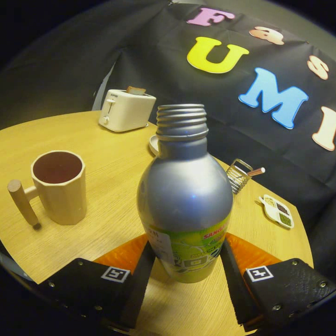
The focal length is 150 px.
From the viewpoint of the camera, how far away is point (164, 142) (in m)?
0.078

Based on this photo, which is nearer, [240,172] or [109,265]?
[109,265]

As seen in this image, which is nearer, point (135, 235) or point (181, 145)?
point (181, 145)

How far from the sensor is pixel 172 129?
73 mm

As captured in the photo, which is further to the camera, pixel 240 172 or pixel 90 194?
pixel 240 172

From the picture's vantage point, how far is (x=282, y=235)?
0.298m

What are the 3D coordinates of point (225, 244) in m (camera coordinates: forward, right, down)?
(0.106, 0.046, 0.074)

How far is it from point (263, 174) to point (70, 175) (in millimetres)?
768

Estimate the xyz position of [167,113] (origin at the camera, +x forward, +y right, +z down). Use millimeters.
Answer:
(73, -1, -32)

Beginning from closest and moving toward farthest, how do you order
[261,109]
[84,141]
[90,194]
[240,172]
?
[90,194]
[240,172]
[84,141]
[261,109]

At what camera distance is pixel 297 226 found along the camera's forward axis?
0.356 metres

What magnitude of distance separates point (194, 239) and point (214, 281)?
18.1cm

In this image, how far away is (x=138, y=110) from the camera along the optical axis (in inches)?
22.83

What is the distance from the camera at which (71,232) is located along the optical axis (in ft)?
0.630

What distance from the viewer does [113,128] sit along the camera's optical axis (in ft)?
1.771

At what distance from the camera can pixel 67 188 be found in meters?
0.164

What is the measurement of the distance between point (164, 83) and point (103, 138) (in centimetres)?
52.2

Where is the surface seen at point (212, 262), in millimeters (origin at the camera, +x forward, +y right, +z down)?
(106, 36, 97)

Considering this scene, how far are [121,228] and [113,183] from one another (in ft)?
0.419

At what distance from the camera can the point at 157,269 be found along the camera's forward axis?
0.574 feet

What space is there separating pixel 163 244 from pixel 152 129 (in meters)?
0.666

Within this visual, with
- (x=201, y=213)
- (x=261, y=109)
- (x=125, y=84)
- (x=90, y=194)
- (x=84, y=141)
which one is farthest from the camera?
(x=125, y=84)

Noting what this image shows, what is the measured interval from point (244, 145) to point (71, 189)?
71.3 cm
